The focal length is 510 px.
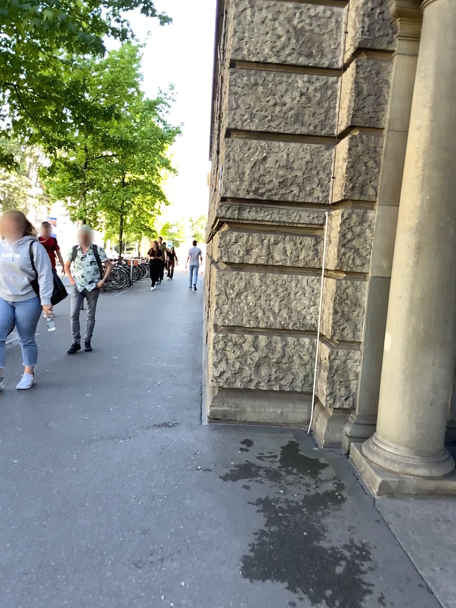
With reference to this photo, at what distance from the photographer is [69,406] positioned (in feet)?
13.9

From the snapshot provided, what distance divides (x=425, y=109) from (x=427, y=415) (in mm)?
1834

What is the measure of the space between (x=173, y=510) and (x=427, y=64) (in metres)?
2.96

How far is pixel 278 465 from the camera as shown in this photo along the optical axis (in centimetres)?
338

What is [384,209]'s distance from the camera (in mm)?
3520

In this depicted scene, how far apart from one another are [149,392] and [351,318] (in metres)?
2.11

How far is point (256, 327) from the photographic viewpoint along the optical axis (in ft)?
13.4

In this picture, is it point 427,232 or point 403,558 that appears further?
point 427,232

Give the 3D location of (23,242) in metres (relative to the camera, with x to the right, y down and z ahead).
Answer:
(-1.84, -0.54, 4.53)

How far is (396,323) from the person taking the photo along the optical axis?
3.17 m

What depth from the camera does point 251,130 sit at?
12.7 feet

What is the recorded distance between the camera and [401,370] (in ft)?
10.3

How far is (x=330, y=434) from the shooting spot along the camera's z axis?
386cm

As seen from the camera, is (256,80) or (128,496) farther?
(256,80)

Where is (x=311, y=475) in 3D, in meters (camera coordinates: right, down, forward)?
(0.53, 1.12, 3.27)

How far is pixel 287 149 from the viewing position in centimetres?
392

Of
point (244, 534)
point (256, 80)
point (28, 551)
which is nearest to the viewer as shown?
point (28, 551)

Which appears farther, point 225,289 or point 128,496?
point 225,289

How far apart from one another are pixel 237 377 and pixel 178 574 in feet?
6.61

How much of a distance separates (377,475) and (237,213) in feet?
6.92

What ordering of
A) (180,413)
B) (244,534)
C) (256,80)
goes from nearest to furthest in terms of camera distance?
(244,534) → (256,80) → (180,413)

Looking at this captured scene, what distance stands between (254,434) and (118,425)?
1.04 m

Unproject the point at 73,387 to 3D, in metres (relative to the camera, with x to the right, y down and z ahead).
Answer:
(-1.47, 0.80, 4.77)
